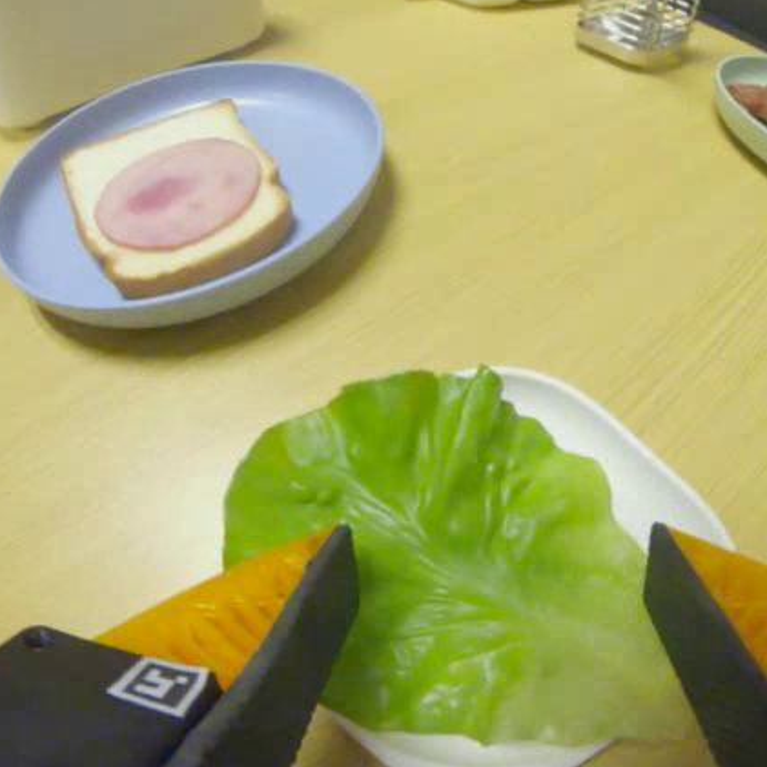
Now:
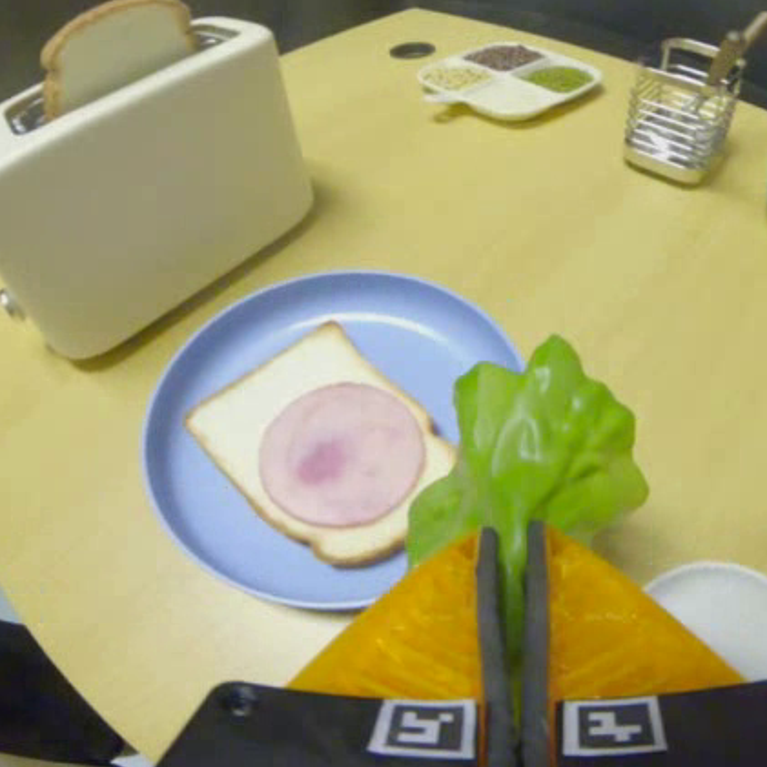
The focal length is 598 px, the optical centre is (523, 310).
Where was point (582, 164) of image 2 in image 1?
[534, 41]
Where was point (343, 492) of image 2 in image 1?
[161, 220]
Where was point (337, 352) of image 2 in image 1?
[220, 118]
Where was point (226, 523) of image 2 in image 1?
[49, 243]
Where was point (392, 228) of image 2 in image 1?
[328, 66]
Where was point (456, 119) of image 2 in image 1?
[426, 0]
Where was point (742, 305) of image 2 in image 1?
[658, 163]
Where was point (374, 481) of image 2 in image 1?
[194, 213]
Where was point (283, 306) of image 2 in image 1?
[193, 86]
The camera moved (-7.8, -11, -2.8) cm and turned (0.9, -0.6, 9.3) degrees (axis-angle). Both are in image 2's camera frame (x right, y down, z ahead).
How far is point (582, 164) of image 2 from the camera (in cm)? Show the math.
Same point in image 1: (534, 41)
Lens distortion: too large to triangulate
Depth by eye ~ 50.0 cm
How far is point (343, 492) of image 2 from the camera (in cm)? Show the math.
Same point in image 1: (161, 220)
Lens distortion: too large to triangulate
Depth by eye ~ 25.2 cm
